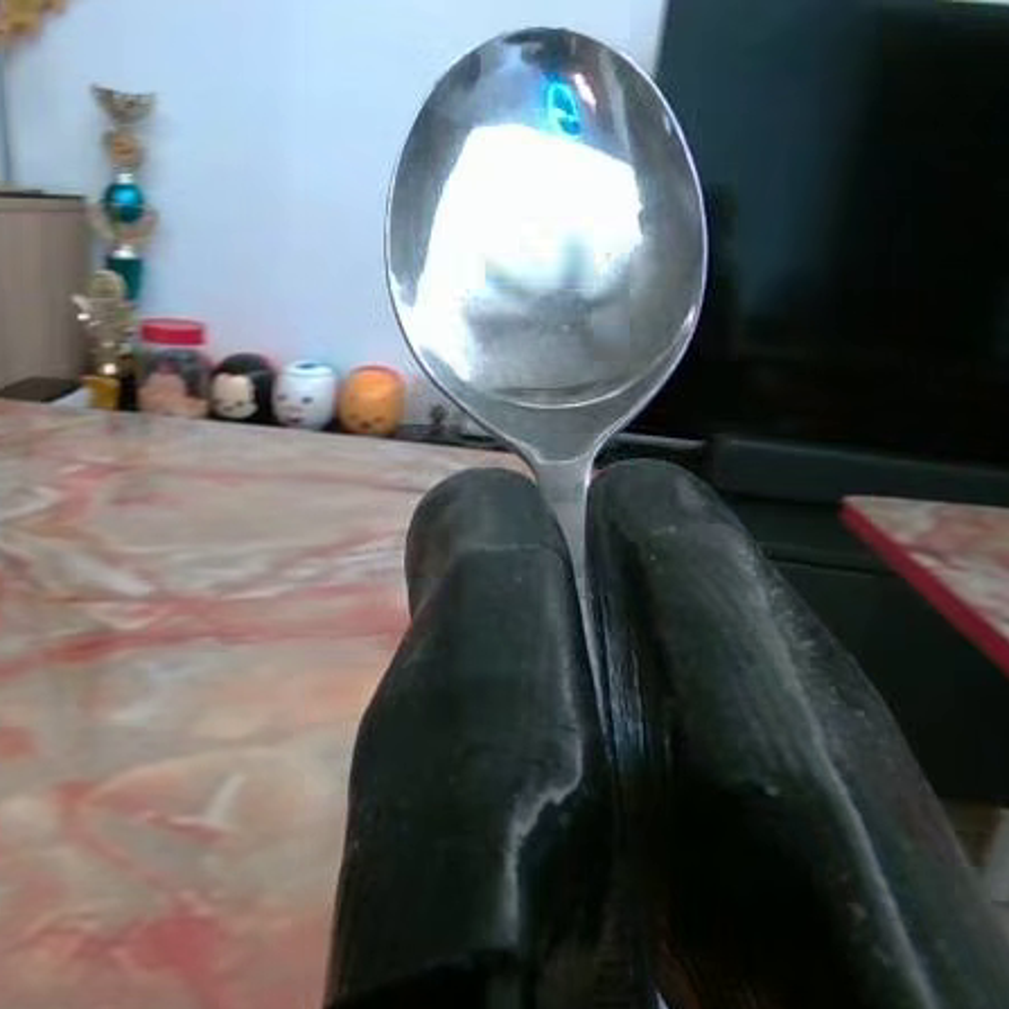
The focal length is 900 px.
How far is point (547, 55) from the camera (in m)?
0.106
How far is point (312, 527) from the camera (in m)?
0.599
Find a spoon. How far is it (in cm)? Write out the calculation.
Position in the image: (547, 208)
Edge pixels: (386, 267), (675, 364)
Size in pixels = sqrt((675 - 386)^2 + (364 - 267)^2) = 305 px
Physical size ≈ 3.8 cm
Depth = focal length * physical size / size in pixels = 900 * 3.8 / 305 = 11.2 cm
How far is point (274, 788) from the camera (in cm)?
33.6
